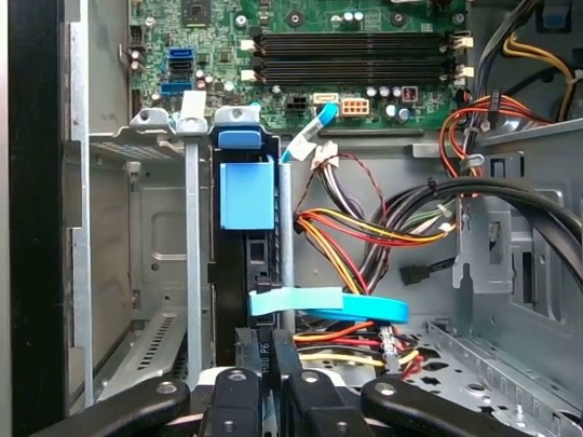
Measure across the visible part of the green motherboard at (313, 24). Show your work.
True size ≈ 24.0 cm
Edges: (132, 24), (463, 24)
Size in the image = 463 − 132 = 331 px
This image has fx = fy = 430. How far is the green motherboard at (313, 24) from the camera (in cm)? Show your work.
Distance = focal length × true size ÷ size in the image = 430 × 24.0 ÷ 331 = 31.2 cm
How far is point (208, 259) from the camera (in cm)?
17.4
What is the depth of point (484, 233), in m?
0.264
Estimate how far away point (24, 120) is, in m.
0.151
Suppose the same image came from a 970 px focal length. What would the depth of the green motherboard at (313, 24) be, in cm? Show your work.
Distance = focal length × true size ÷ size in the image = 970 × 24.0 ÷ 331 = 70.3 cm
